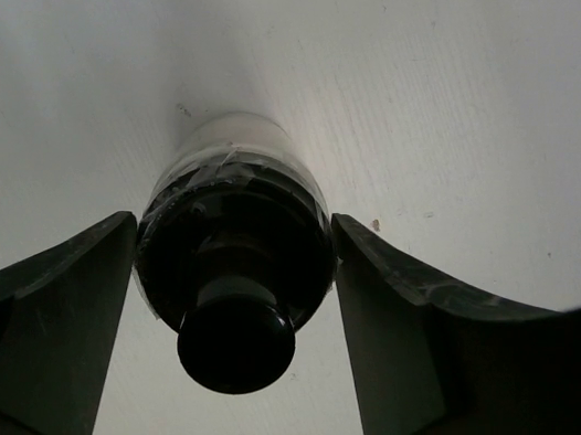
[request] Check whether the bottle near (236, 261) sits less than 9 cm away from the jaw tips.
[reply] Yes.
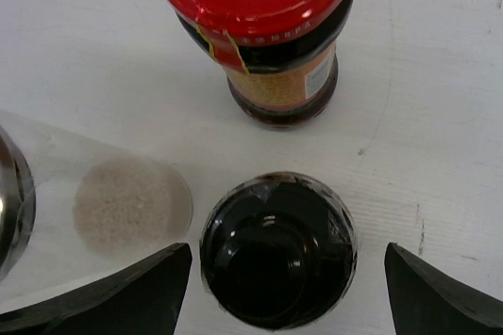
[request] Check whether the silver lid near (17, 191) sits less than 20 cm away from the jaw tips.
[reply] Yes.
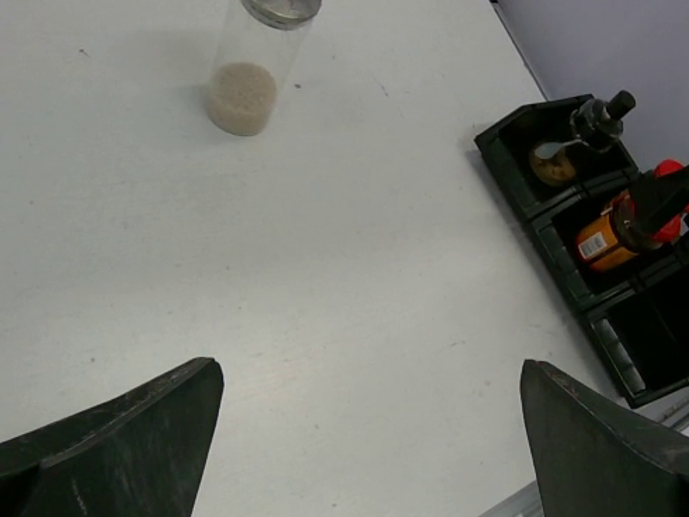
[request] Check whether the bottle near (275, 0) sits less than 20 cm away from the jaw tips.
[reply] No.
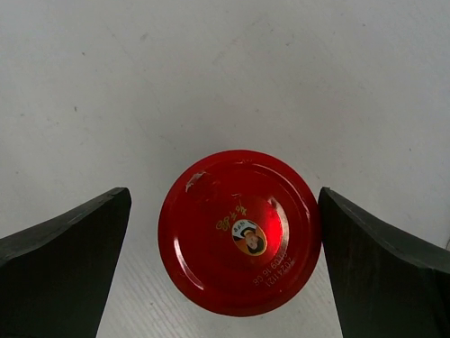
[request] Check whether the cap near (240, 237) sits less than 1 cm away from the jaw tips.
[reply] No.
